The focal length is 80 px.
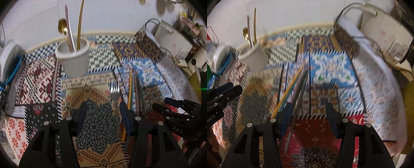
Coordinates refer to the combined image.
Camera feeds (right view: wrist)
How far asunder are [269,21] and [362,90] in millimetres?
470

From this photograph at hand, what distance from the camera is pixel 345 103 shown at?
0.587 feet

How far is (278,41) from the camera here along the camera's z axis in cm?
32.4

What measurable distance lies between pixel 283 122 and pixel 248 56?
0.227 metres

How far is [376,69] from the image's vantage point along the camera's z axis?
152 mm

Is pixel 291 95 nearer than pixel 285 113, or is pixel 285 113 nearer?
pixel 285 113

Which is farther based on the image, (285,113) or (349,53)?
(349,53)

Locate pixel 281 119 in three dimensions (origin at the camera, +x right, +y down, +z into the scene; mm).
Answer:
(-31, 38, 79)

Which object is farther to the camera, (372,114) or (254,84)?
(254,84)

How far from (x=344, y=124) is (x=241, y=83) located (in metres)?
0.355

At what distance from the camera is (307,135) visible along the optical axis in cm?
15.4

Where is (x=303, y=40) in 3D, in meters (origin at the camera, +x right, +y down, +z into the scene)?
(-0.028, -0.186, 0.309)

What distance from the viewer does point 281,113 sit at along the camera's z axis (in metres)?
0.089

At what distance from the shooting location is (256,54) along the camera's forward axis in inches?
7.99

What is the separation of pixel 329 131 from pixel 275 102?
15.0 cm

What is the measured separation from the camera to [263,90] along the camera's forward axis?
216mm

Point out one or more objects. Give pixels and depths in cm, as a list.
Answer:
- loose utensils (299, 85): 21.0 cm

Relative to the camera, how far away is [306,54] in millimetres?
264
